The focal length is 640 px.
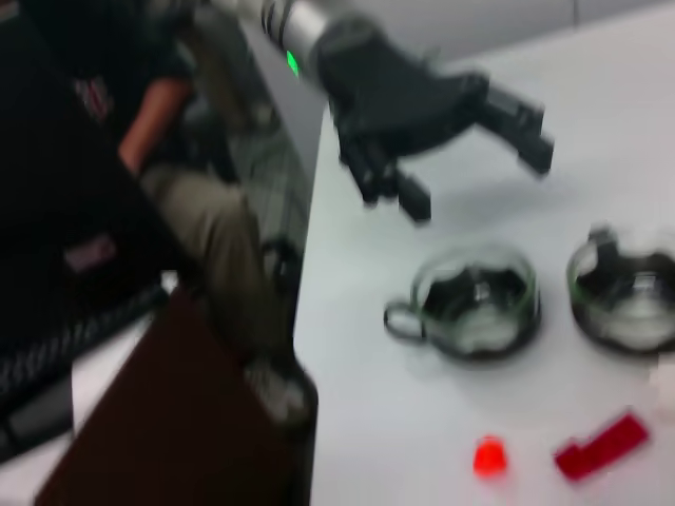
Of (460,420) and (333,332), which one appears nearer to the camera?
(460,420)

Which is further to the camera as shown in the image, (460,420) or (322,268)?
(322,268)

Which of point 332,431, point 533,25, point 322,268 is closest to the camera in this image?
point 332,431

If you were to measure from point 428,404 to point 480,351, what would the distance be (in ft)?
0.147

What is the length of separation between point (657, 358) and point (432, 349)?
0.131 m

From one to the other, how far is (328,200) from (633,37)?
349mm

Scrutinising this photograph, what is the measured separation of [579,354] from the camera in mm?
382

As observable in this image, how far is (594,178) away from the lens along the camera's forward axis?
499 mm

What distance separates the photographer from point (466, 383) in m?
0.392

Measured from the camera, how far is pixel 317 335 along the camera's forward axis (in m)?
0.467

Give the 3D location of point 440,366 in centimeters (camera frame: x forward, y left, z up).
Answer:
(40.8, -6.2, -7.0)

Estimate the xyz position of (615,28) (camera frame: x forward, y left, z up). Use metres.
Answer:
(0.670, -0.282, 0.236)

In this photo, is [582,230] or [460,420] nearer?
[460,420]

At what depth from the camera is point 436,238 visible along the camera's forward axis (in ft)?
1.660

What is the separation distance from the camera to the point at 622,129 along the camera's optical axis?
53.5cm

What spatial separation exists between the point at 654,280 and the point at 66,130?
59.1 cm

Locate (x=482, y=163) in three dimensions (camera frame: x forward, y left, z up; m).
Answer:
(0.562, -0.122, 0.081)

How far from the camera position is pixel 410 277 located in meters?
0.481

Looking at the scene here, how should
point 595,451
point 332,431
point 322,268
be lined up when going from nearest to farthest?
point 595,451, point 332,431, point 322,268

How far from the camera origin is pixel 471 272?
0.421m

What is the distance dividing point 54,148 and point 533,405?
0.568m

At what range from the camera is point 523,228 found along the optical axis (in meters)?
0.483
